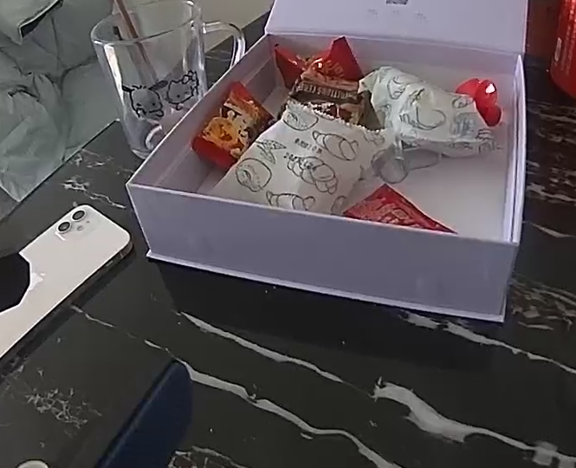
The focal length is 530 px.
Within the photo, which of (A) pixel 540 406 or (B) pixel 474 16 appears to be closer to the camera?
(A) pixel 540 406

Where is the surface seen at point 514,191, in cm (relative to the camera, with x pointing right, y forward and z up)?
(13.4, 29.5, 2.5)

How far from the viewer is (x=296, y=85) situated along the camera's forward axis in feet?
1.314

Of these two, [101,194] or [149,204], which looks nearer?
[149,204]

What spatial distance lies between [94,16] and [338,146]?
2.556 ft

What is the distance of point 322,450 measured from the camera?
0.783ft

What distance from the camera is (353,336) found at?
0.932ft

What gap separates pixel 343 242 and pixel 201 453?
0.130 metres

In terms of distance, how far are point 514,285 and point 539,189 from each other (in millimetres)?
97

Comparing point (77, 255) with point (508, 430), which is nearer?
point (508, 430)

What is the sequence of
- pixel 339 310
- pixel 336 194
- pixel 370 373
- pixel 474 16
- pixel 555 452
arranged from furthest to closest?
pixel 474 16 → pixel 336 194 → pixel 339 310 → pixel 370 373 → pixel 555 452

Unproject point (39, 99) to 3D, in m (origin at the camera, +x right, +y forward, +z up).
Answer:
(-0.447, 0.846, 0.225)

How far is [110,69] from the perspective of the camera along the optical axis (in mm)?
367

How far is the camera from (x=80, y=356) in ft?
0.968

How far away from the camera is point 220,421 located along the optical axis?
0.843ft

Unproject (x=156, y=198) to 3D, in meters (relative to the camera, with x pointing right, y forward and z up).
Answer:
(-0.077, 0.304, 0.020)

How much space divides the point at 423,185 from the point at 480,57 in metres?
0.130

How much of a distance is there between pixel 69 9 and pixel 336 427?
0.878 m

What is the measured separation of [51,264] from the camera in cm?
34.3

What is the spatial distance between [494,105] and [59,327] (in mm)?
336

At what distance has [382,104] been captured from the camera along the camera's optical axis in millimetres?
375

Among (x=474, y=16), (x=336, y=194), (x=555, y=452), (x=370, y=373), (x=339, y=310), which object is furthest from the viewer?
(x=474, y=16)

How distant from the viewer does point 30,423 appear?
10.42 inches
